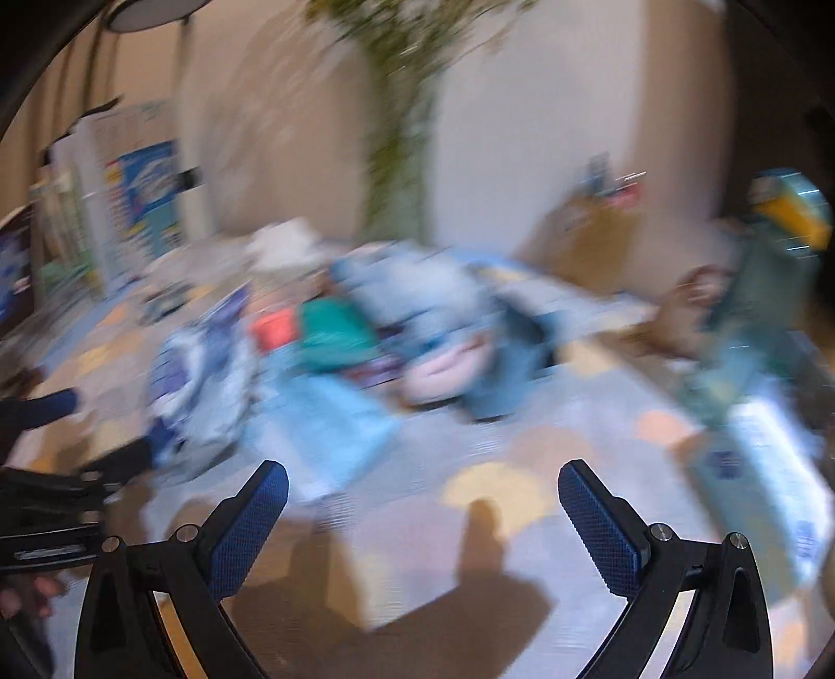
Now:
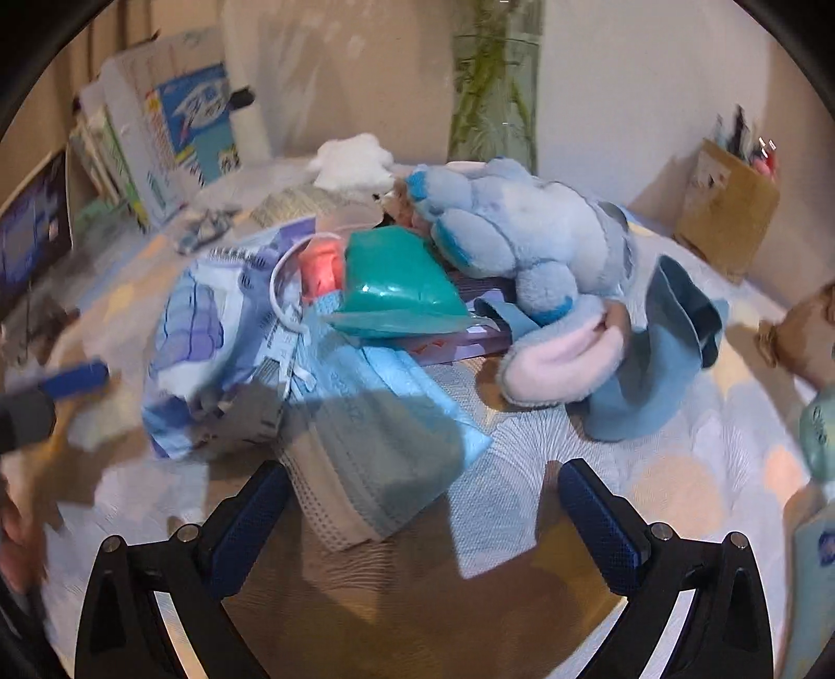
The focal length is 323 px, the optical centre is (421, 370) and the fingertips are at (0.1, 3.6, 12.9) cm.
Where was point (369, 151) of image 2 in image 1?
[300, 235]
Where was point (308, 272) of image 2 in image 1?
[268, 332]
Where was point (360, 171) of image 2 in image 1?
[294, 252]
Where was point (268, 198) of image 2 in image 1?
[226, 277]
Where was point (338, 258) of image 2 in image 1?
[293, 320]
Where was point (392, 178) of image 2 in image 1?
[319, 257]
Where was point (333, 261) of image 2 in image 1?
[288, 323]
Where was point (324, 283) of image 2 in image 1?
[281, 338]
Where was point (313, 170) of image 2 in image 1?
[252, 251]
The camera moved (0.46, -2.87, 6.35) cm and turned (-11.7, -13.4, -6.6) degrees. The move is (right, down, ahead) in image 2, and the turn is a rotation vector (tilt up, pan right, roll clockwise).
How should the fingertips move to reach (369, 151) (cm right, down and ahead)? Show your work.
Match in image 1: (300, 235)
Lens distortion: too large to triangulate
Depth ≈ 24.0 cm
Right of the camera ≈ -4.7 cm
Down from the camera ≈ -19.9 cm
Offset = (right, down, depth) - fingertips = (-4.7, -19.9, 24.0) - (0.1, 3.6, 12.9) = (-4.8, -23.5, 11.1) cm
Between the fingers? no
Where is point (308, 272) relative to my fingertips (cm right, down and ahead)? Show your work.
Match in image 1: (268, 332)
Lens distortion: too large to triangulate
Depth ≈ 13.7 cm
Right of the camera ≈ -5.2 cm
Down from the camera ≈ -4.5 cm
Offset = (right, down, depth) - fingertips = (-5.2, -4.5, 13.7) - (0.1, 3.6, 12.9) = (-5.3, -8.1, 0.8) cm
Between the fingers? no
